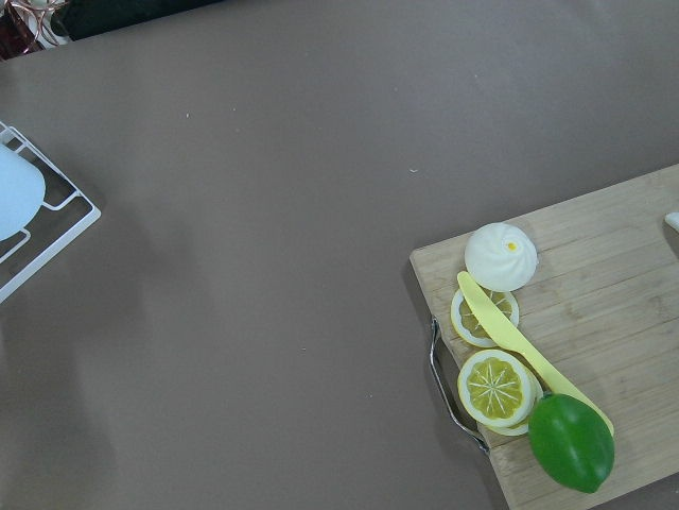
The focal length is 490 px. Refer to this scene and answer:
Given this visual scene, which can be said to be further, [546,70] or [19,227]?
[546,70]

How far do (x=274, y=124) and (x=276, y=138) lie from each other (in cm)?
1.6

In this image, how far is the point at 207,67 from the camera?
515 millimetres

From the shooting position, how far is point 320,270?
1.469 feet

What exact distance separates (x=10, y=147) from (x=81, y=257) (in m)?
0.141

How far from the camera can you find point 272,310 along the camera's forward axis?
1.430 ft

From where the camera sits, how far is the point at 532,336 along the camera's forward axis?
41.5cm

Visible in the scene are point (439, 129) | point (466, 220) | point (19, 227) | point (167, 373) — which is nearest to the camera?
point (19, 227)

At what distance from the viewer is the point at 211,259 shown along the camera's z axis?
1.477 feet

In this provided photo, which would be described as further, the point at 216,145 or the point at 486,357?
the point at 216,145

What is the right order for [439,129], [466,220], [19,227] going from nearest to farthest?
[19,227]
[466,220]
[439,129]

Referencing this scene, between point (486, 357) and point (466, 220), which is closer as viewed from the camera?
point (486, 357)

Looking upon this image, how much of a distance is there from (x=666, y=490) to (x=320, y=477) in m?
0.278

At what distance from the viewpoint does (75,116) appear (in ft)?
1.626

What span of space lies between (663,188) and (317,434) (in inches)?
15.28

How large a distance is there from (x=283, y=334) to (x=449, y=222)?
0.184 metres

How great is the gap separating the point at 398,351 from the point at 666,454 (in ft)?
0.737

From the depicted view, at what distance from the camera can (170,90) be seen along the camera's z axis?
1.659 ft

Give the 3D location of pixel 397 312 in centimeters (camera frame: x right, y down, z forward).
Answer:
(5.1, 4.9, 43.6)

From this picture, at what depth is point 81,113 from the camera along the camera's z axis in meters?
0.497

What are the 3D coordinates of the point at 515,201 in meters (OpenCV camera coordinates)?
(0.167, -0.054, 0.471)

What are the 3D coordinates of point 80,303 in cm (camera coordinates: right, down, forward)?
(-23.0, 4.0, 43.7)

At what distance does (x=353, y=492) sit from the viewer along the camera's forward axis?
39.1cm
